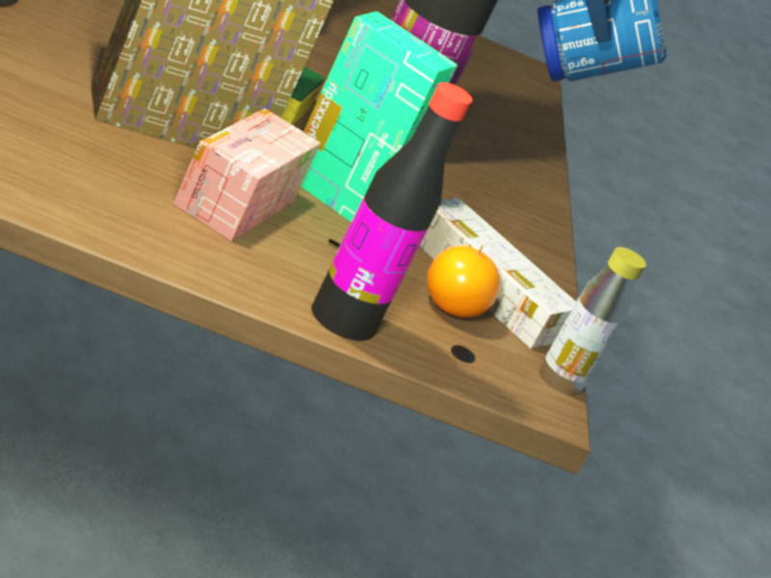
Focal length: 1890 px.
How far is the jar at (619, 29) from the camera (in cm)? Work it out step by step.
Actual size ≈ 12.4 cm
Edge pixels: (542, 45), (661, 21)
Apparent size = √((661 − 542)² + (45 − 21)²) = 121 px
Distance from the camera = focal length × actual size / apparent size = 1890 × 12.4 / 121 = 193.7 cm
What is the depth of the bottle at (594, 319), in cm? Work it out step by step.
Actual size ≈ 14.2 cm
Edge pixels: (555, 388), (633, 251)
Apparent size = √((633 − 555)² + (388 − 251)²) = 158 px
Distance from the camera = focal length × actual size / apparent size = 1890 × 14.2 / 158 = 169.9 cm
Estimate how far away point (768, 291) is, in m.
3.737
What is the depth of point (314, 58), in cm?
206.2
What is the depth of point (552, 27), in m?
1.972
